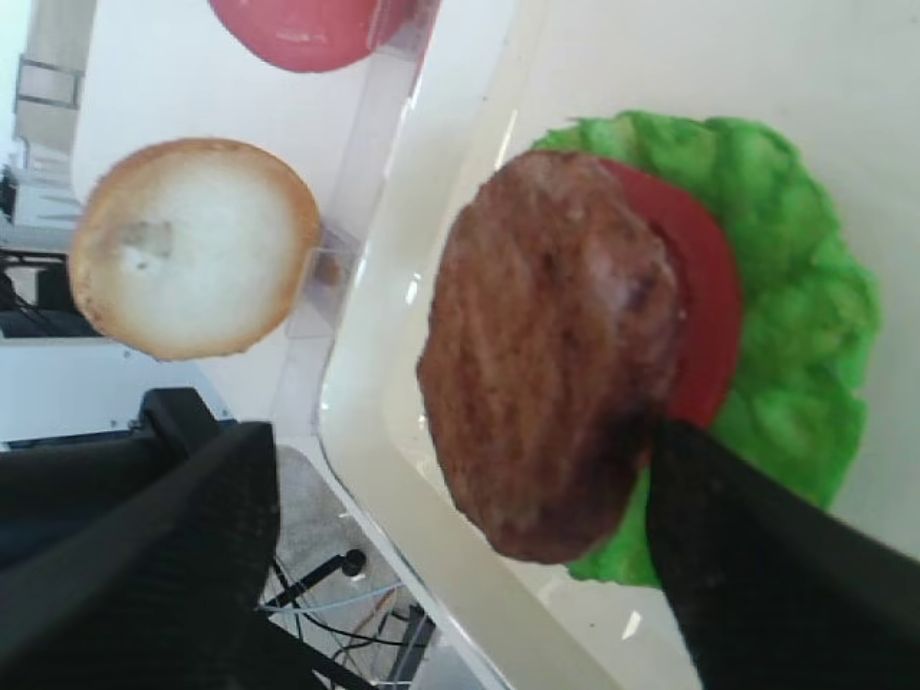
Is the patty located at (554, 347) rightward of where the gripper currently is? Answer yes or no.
Yes
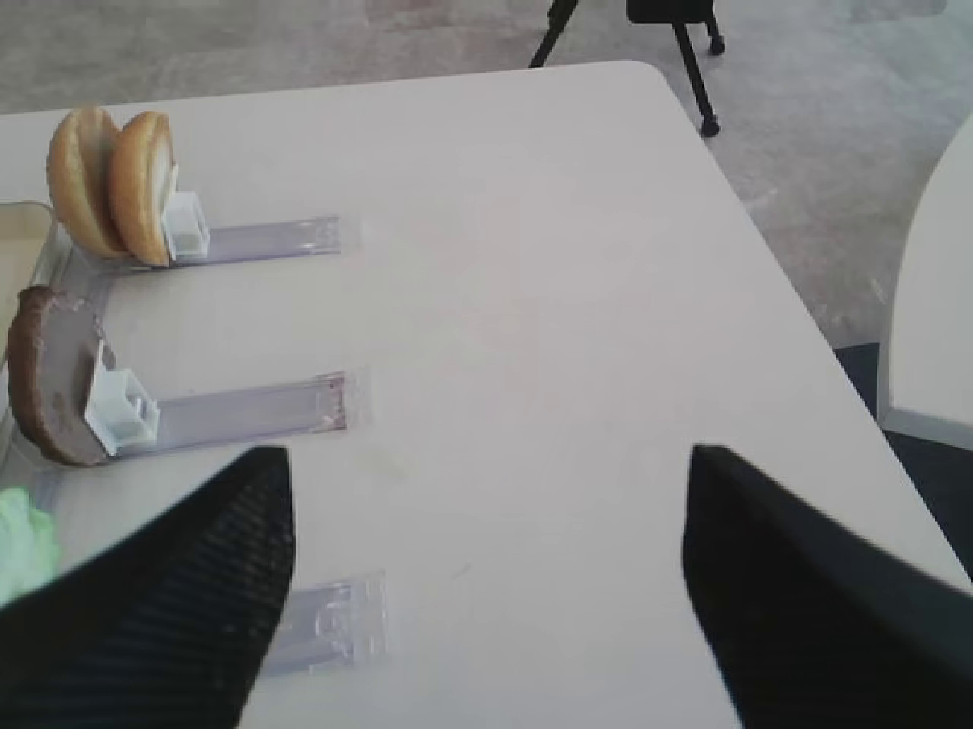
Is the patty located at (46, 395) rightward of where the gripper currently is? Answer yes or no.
No
